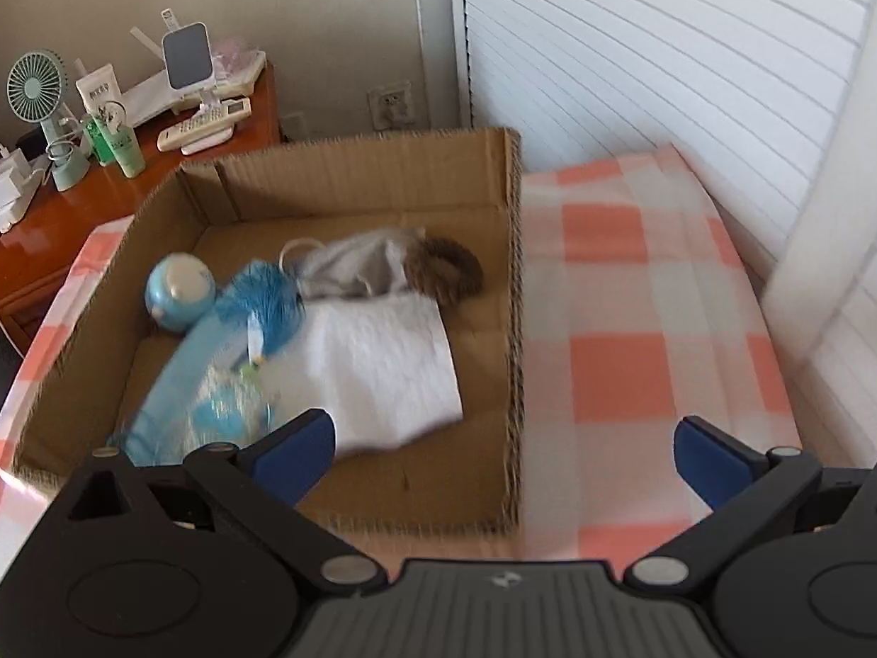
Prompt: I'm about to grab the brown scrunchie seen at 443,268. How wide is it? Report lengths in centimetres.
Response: About 4 cm.

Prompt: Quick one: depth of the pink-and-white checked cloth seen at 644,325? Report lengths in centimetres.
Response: It's roughly 31 cm from the lens.

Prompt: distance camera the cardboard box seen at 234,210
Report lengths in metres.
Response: 0.36 m.

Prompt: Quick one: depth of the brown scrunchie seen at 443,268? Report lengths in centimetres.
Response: 29 cm.

